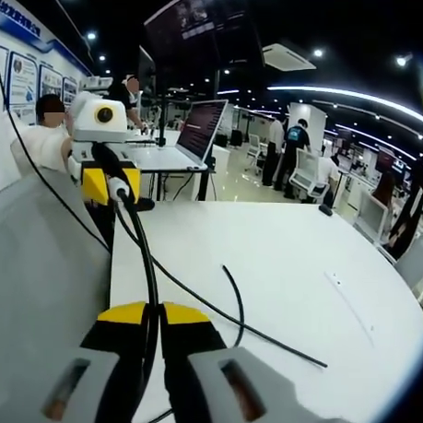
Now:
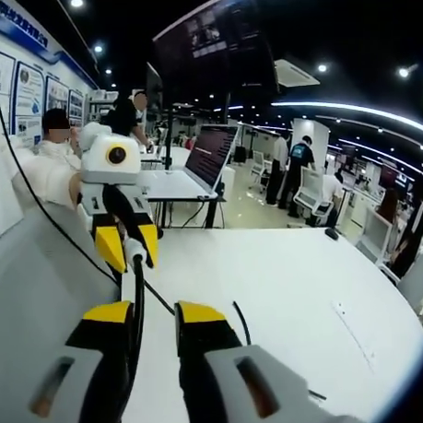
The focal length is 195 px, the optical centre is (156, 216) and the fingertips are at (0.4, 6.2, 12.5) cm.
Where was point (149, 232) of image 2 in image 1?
[133, 174]
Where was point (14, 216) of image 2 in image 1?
[13, 177]
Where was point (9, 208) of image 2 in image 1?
[9, 170]
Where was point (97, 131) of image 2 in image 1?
[87, 97]
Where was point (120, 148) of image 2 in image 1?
[107, 109]
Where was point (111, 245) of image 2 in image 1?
[96, 181]
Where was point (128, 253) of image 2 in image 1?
[112, 188]
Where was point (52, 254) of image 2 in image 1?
[46, 214]
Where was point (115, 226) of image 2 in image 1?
[101, 168]
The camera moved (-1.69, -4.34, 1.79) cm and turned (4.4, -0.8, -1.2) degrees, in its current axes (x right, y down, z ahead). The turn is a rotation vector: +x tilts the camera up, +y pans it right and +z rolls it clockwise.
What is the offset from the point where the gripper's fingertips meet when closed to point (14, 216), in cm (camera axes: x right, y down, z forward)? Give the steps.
Match in image 1: (13, 177)
Lens distortion: too large to triangulate
Depth by eye ≈ 22.6 cm
Right of the camera ≈ -20.6 cm
Down from the camera ≈ -0.1 cm
From the fingertips = (right, down, depth) − fingertips = (-20.6, -0.1, 22.6) − (0.4, 6.2, 12.5) = (-21.0, -6.3, 10.1) cm
Between the fingers? no
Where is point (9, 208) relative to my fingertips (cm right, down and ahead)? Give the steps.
Match in image 1: (9, 170)
Lens distortion: too large to triangulate
Depth by eye ≈ 22.0 cm
Right of the camera ≈ -21.1 cm
Down from the camera ≈ -1.1 cm
From the fingertips = (right, down, depth) − fingertips = (-21.1, -1.1, 22.0) − (0.4, 6.2, 12.5) = (-21.5, -7.3, 9.5) cm
Between the fingers? no
